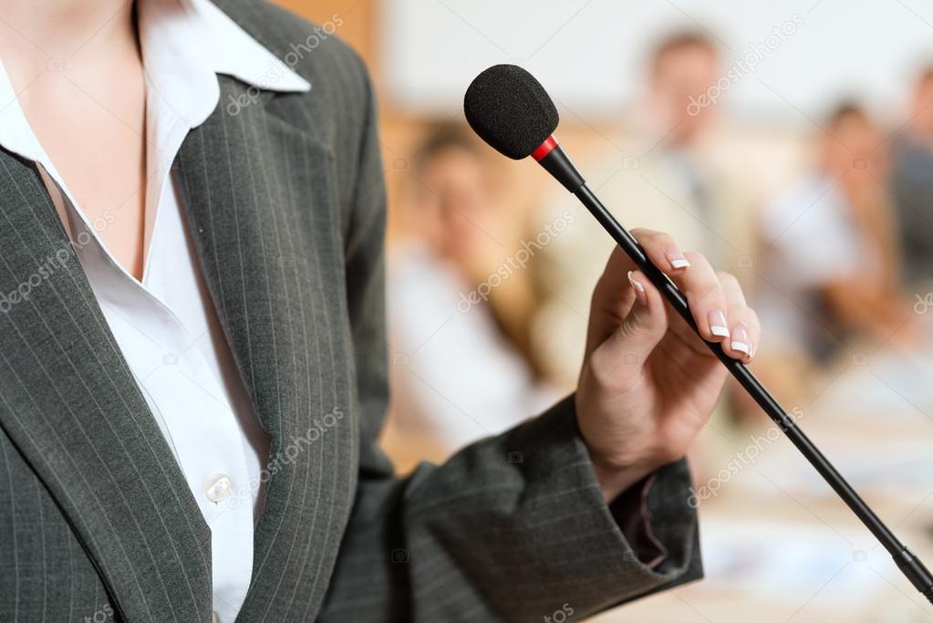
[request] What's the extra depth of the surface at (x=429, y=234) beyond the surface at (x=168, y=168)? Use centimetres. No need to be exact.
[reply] roughly 179 centimeters
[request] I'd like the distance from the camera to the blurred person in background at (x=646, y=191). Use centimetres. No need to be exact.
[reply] roughly 273 centimeters
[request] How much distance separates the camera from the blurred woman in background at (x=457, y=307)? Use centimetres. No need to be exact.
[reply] roughly 294 centimeters
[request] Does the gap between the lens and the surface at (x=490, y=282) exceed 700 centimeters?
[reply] no
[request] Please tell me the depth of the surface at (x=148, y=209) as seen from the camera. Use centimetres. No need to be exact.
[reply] roughly 119 centimeters
